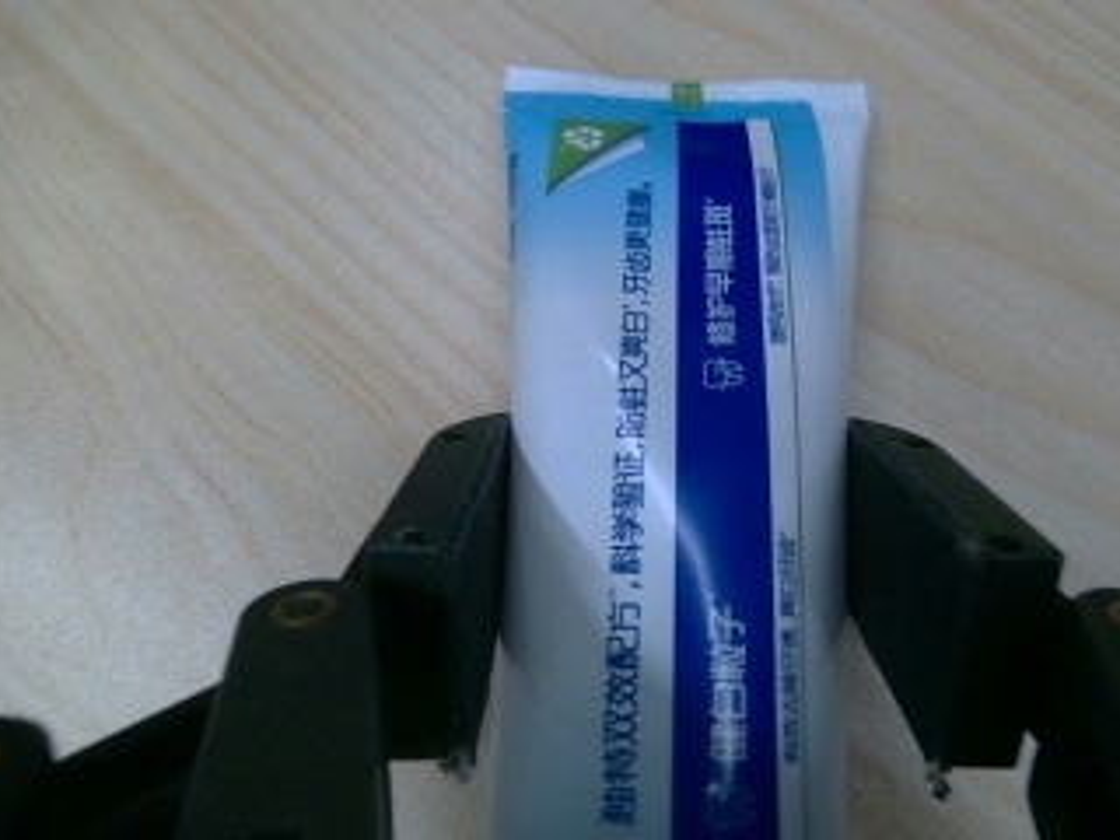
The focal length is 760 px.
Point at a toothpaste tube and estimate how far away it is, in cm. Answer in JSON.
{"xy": [680, 183], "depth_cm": 10.8}
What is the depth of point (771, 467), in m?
0.083
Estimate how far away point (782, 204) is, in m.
0.108
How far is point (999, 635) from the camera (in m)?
0.067
